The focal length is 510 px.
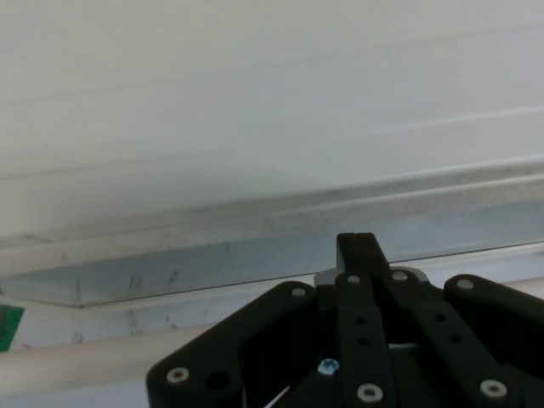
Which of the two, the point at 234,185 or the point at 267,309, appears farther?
the point at 234,185

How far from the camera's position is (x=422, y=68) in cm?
18.3

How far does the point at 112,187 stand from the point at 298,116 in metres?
0.074

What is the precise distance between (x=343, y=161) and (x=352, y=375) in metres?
0.106

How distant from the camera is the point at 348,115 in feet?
0.615

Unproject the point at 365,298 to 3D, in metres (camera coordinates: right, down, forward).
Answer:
(0.025, 0.025, 0.136)

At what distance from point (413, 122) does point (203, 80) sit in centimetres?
7.8

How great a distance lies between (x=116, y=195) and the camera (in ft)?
0.633

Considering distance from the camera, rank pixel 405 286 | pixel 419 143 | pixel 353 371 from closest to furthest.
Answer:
pixel 353 371 < pixel 405 286 < pixel 419 143

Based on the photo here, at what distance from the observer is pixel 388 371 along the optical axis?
101mm

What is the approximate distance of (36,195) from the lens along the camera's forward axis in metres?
0.191

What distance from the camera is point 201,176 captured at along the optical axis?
0.631 ft

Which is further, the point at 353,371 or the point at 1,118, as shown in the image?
the point at 1,118

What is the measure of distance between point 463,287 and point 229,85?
0.334ft

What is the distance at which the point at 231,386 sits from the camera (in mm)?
106

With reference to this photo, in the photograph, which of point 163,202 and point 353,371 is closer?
point 353,371

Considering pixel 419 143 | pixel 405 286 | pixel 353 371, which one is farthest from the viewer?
pixel 419 143

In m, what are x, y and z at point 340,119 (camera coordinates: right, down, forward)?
(0.025, -0.031, 0.188)

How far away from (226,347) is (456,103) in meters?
0.125

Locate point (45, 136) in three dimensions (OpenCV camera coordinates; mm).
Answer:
(-81, -24, 184)

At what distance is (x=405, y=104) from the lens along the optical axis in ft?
0.614

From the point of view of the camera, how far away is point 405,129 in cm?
19.1

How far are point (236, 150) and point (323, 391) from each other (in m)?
0.105
